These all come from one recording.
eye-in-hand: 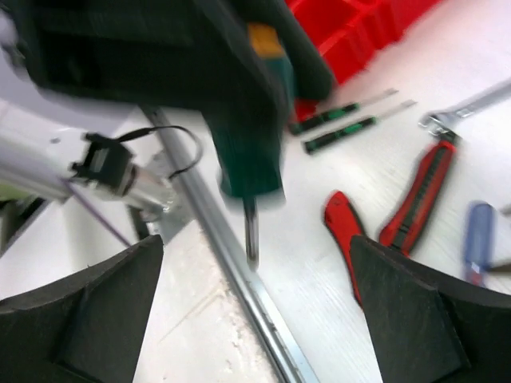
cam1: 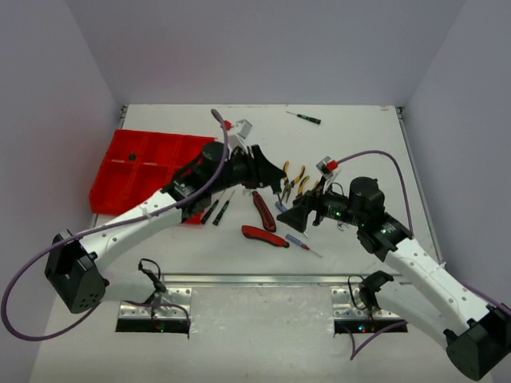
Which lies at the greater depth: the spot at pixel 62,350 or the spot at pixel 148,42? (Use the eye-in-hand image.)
It would be the spot at pixel 148,42.
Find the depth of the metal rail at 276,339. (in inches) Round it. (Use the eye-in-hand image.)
Around 14in.
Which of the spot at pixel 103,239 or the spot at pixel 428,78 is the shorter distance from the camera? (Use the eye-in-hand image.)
The spot at pixel 428,78, by the look of it.
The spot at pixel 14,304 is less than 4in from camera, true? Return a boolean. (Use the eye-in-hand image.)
true
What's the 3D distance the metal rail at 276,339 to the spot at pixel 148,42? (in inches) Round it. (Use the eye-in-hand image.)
Close to 14in.
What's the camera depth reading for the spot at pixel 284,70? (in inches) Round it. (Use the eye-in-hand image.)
About 4in from the camera.
